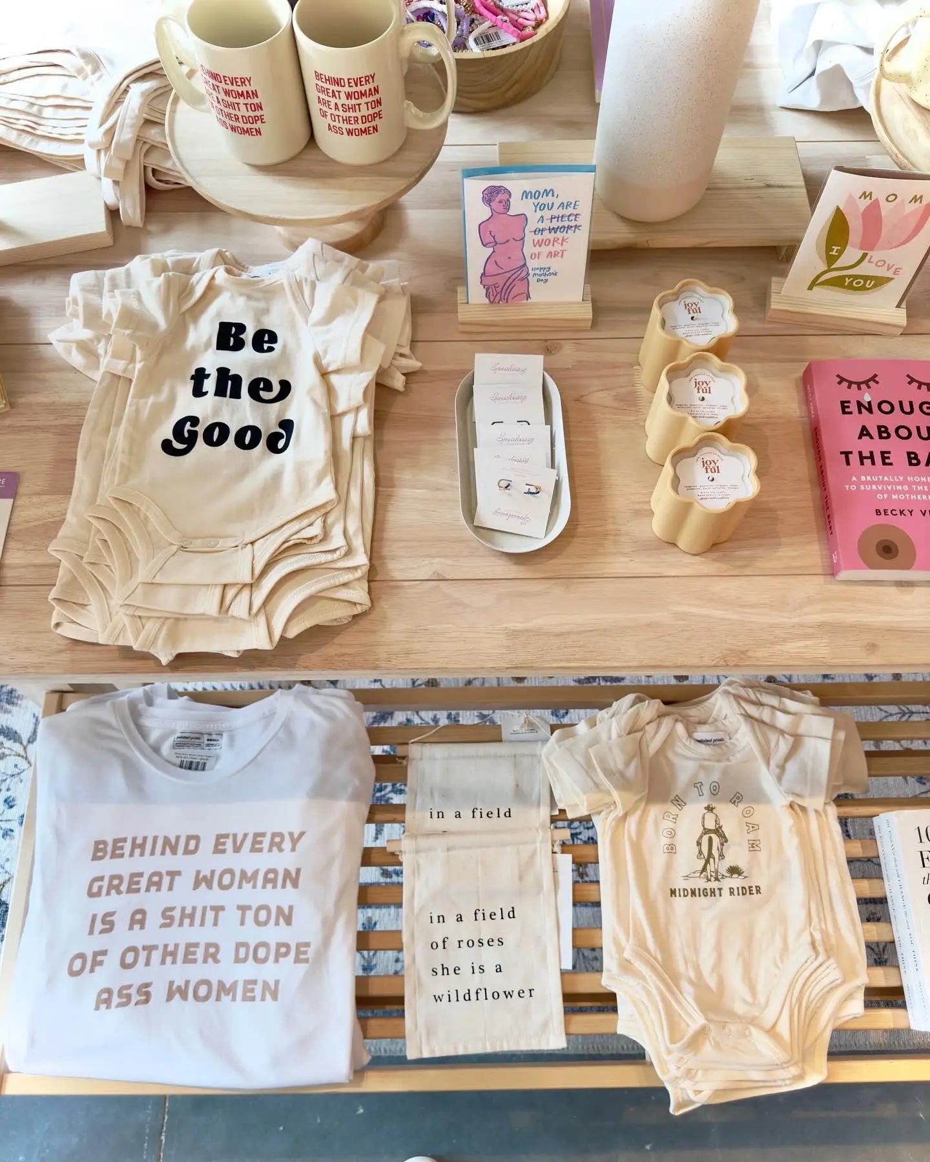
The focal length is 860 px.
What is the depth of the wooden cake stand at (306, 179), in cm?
91.3
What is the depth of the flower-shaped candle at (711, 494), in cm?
87.5
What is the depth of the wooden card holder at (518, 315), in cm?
102.1
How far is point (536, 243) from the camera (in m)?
0.931
